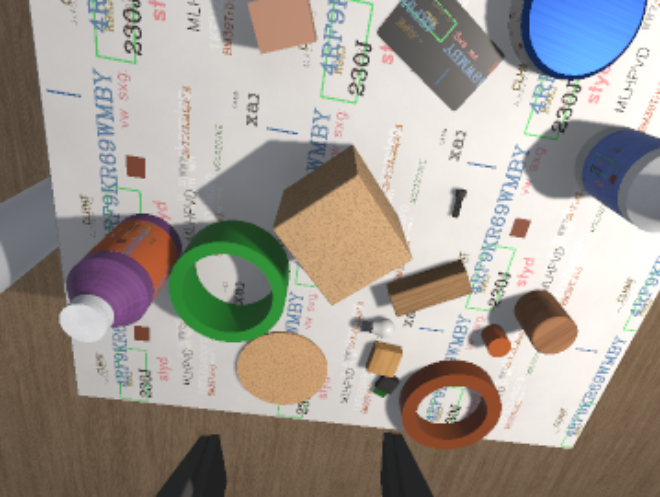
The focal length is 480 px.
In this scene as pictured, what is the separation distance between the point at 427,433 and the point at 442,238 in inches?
8.76

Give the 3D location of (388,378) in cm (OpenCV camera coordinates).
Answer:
(6.2, 13.6, 49.2)

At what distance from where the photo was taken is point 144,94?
0.391 metres

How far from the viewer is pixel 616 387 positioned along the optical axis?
1.297 metres

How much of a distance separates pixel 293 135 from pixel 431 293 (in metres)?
0.182

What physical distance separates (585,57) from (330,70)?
183 mm

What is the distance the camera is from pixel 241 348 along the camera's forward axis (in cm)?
49.0

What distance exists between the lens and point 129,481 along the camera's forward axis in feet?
4.784

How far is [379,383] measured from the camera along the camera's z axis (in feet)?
1.626

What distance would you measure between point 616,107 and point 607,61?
6.1 cm

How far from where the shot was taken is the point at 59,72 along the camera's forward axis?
0.386 metres

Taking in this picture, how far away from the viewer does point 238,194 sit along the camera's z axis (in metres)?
0.423

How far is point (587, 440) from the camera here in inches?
54.40

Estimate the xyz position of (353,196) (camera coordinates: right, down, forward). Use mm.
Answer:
(17, -35, 328)
